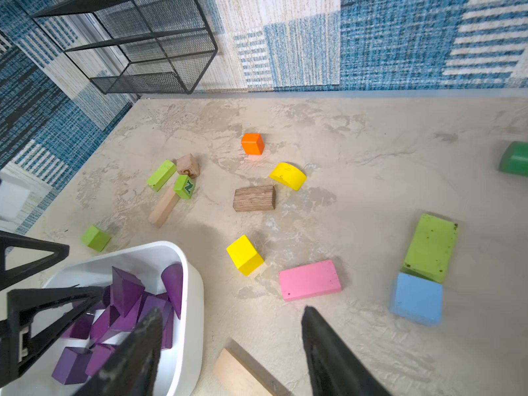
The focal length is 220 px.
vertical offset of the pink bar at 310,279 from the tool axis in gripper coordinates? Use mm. 95 mm down
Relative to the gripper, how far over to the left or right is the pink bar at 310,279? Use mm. 83 mm to the right
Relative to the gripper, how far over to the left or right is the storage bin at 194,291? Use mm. 45 mm to the left
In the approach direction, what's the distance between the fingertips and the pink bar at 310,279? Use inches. 4.6 in
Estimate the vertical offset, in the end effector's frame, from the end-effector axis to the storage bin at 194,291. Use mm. 117 mm down
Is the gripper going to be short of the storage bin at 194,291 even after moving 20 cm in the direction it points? No
